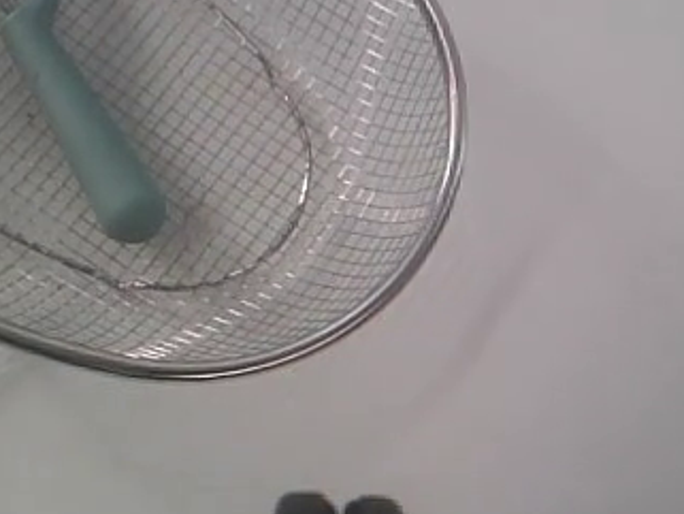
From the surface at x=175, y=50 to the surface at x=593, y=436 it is 0.226m.
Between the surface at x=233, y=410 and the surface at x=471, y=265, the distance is 0.112m.
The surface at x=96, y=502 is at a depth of 0.373m.
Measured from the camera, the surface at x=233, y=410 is 0.390m away.
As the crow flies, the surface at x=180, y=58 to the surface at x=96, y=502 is 0.178m.
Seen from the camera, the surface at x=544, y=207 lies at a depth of 0.433m.
